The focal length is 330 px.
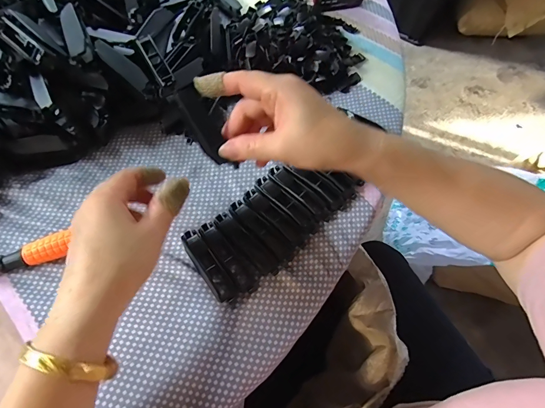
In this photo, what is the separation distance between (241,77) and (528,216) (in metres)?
0.266

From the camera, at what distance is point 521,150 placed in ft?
4.587

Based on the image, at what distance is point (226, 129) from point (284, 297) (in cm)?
15.3

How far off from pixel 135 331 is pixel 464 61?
6.453 ft

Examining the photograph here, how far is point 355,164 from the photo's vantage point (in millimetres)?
247

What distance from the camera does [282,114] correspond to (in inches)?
9.49

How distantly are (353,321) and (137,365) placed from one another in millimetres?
355

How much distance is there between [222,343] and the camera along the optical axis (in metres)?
0.274

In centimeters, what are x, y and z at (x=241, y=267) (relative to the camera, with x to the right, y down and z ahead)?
(-2.8, 5.8, 30.2)

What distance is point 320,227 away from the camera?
324mm

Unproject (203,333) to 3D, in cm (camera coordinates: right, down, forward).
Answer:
(-5.7, 10.9, 27.7)

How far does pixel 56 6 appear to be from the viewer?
35.2cm

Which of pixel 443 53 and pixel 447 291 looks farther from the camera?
pixel 443 53

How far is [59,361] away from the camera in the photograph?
17.8 cm

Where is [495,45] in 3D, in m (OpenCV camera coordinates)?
(1.159, -0.823, 1.717)

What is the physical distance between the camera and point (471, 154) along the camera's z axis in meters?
1.384

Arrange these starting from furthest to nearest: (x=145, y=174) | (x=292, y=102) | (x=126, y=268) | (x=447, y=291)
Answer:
(x=447, y=291) > (x=145, y=174) > (x=292, y=102) > (x=126, y=268)

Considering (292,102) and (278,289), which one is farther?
(278,289)

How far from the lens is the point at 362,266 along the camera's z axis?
53.3 cm

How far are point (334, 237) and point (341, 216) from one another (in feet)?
0.077

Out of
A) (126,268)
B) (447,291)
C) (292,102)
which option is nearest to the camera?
(126,268)

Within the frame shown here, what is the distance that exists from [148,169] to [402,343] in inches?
16.84

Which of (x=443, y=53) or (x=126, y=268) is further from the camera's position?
(x=443, y=53)
